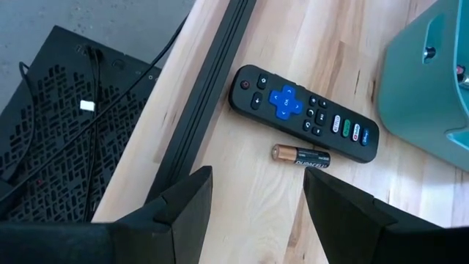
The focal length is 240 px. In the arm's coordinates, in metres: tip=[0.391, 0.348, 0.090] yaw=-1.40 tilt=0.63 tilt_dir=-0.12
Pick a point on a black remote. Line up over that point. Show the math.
Black remote: pixel (267, 98)
Spot straight below the gripper: (230, 183)
Error right in the picture ≈ 0.025 m
Error up in the picture ≈ 0.063 m
Picture right, in the arm's axes = (cos(yaw), sin(yaw)) = (cos(-1.40), sin(-1.40)) = (0.170, -0.985)
Picture up, in the arm's axes = (-sin(yaw), cos(yaw)) = (0.985, 0.170)
Move = error right × picture right + error up × picture up = 0.025 × (0.170, -0.985) + 0.063 × (0.985, 0.170) = (0.066, -0.014) m
Goal = tip + move = (0.391, 0.348) + (0.066, -0.014) = (0.457, 0.334) m
Distance to move = √(0.066² + (-0.014)²) = 0.067 m
Lined up before the move (within 0.02 m)? 0.067 ≥ 0.02, so no
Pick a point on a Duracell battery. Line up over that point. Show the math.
Duracell battery: pixel (310, 158)
Spot straight below the gripper: (230, 183)
Error right in the picture ≈ 0.063 m
Error up in the picture ≈ 0.021 m
Picture right, in the arm's axes = (cos(yaw), sin(yaw)) = (cos(-1.40), sin(-1.40)) = (0.170, -0.985)
Picture up, in the arm's axes = (-sin(yaw), cos(yaw)) = (0.985, 0.170)
Move = error right × picture right + error up × picture up = 0.063 × (0.170, -0.985) + 0.021 × (0.985, 0.170) = (0.031, -0.058) m
Goal = tip + move = (0.391, 0.348) + (0.031, -0.058) = (0.422, 0.290) m
Distance to move = √(0.031² + (-0.058)²) = 0.066 m
Lined up before the move (within 0.02 m)? 0.066 ≥ 0.02, so no
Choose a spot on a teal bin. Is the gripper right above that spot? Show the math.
Teal bin: pixel (422, 95)
Spot straight below the gripper: (230, 183)
Error right in the picture ≈ 0.143 m
Error up in the picture ≈ 0.066 m
Picture right, in the arm's axes = (cos(yaw), sin(yaw)) = (cos(-1.40), sin(-1.40)) = (0.170, -0.985)
Picture up, in the arm's axes = (-sin(yaw), cos(yaw)) = (0.985, 0.170)
Move = error right × picture right + error up × picture up = 0.143 × (0.170, -0.985) + 0.066 × (0.985, 0.170) = (0.089, -0.130) m
Goal = tip + move = (0.391, 0.348) + (0.089, -0.130) = (0.480, 0.218) m
Distance to move = √(0.089² + (-0.130)²) = 0.158 m
Lined up (within 0.02 m)? 0.158 ≥ 0.02, so no
